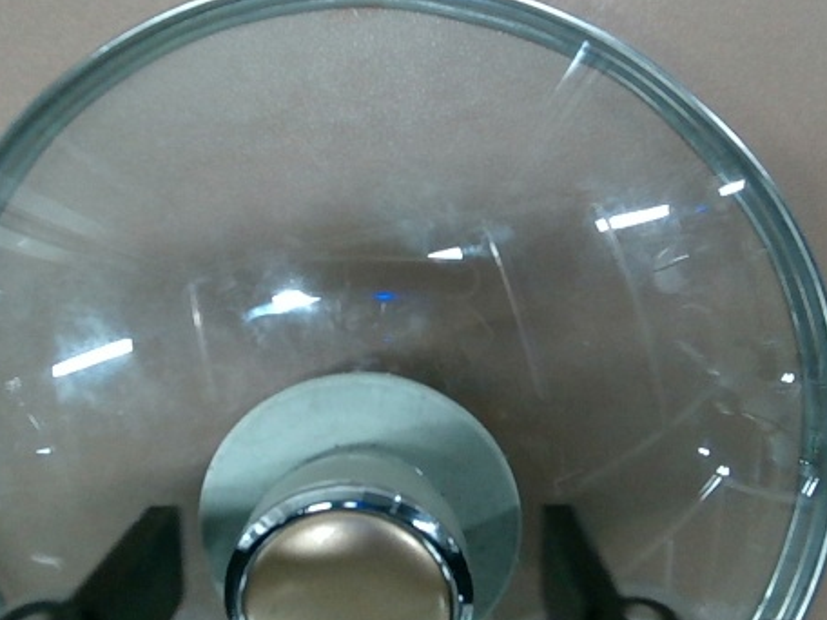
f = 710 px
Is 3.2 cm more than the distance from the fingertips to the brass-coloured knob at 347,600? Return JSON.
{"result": false}
